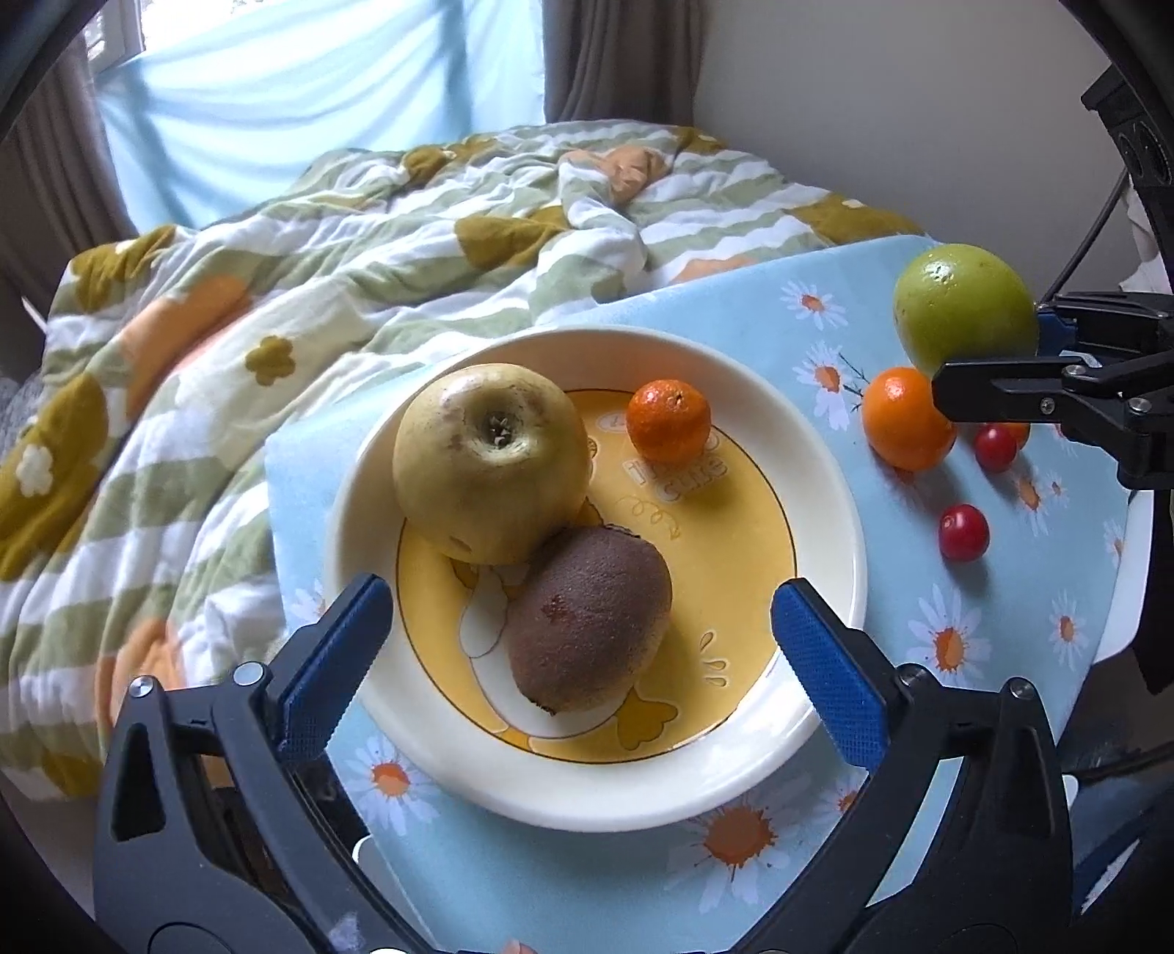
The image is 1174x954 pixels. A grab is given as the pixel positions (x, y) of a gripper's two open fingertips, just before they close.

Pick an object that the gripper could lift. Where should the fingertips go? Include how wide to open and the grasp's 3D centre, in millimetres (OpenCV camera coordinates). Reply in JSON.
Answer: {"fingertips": [[385, 473], [606, 471]], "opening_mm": 81, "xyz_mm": [-32, 8, 156]}

